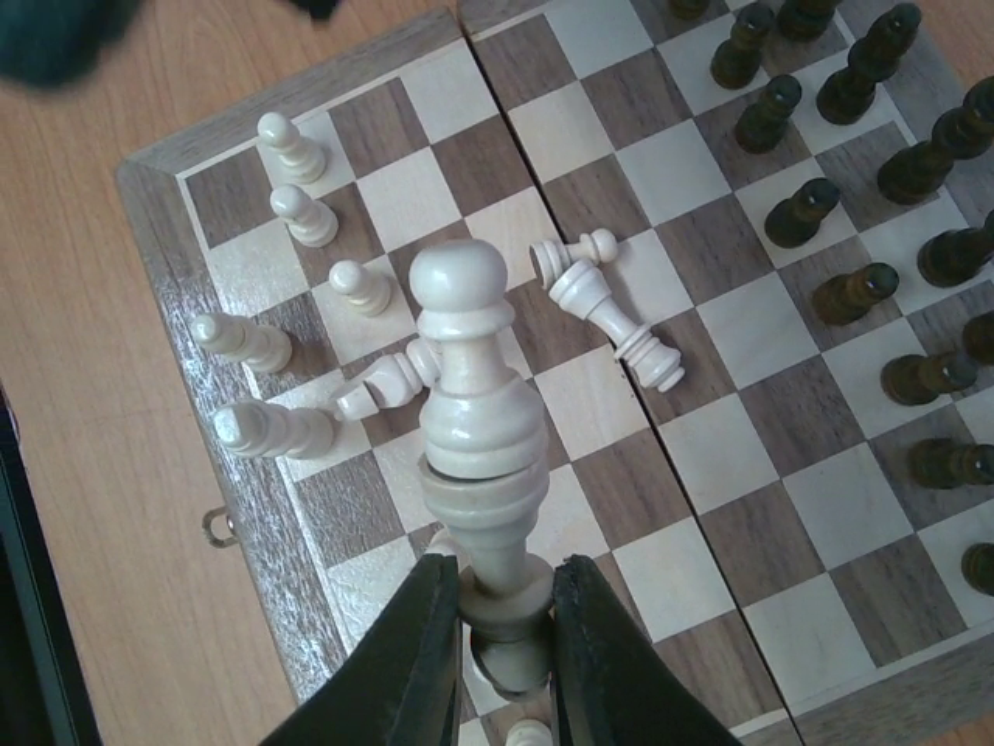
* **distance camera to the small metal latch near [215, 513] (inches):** 9
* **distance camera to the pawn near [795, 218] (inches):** 7
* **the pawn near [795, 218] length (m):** 0.03
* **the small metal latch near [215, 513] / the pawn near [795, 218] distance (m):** 0.22
